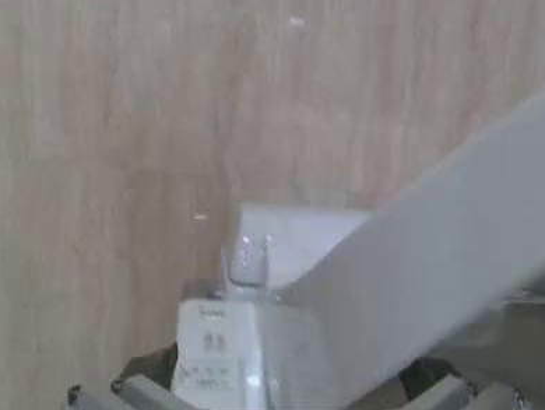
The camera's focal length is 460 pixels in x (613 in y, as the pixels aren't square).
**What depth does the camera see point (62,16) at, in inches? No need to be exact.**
27

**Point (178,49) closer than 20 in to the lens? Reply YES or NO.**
NO

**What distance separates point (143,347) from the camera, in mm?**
754

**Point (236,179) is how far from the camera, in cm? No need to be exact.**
75

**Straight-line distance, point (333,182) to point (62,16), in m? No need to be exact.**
0.46

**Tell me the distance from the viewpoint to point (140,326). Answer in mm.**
749

